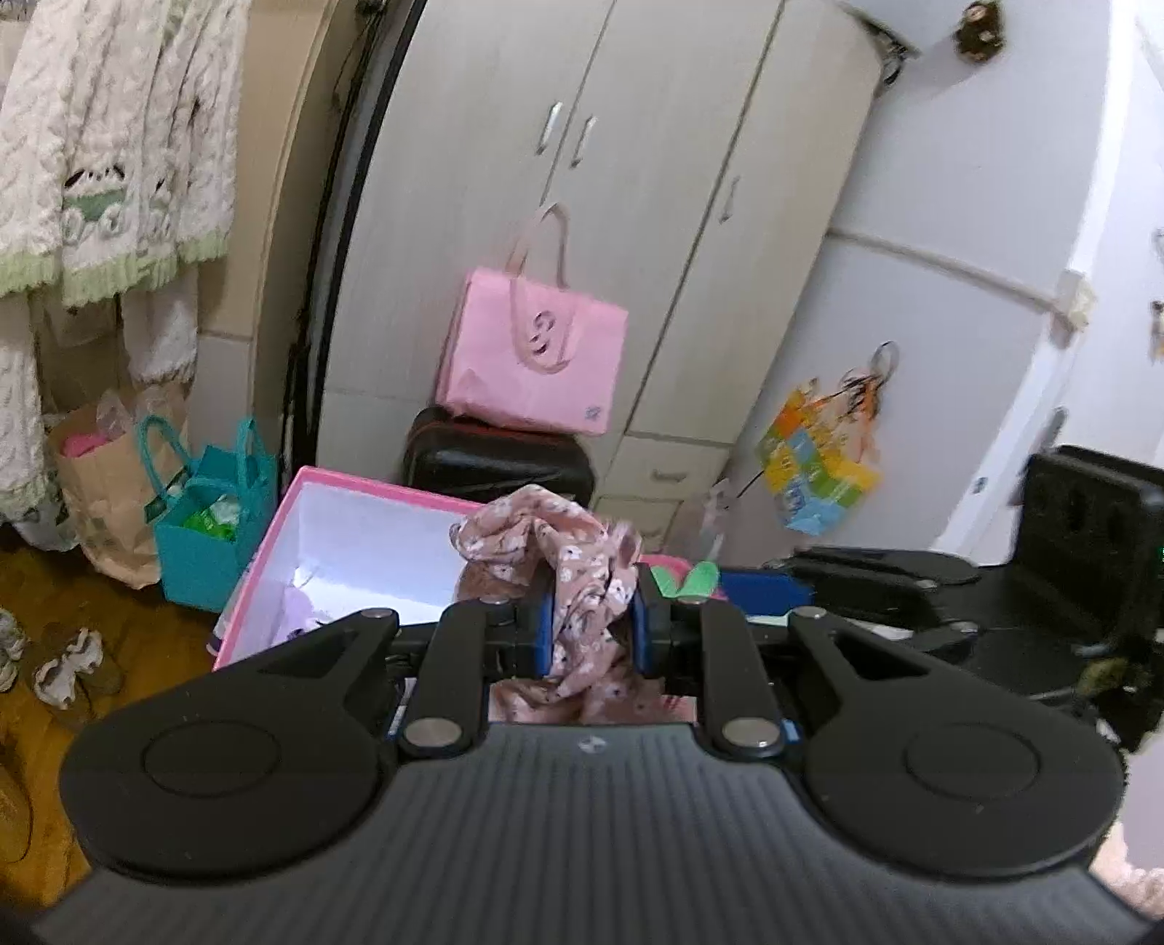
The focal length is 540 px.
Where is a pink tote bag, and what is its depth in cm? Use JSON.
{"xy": [531, 352], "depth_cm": 96.8}
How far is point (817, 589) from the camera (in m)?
0.201
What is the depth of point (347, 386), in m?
0.990
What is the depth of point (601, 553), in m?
0.134
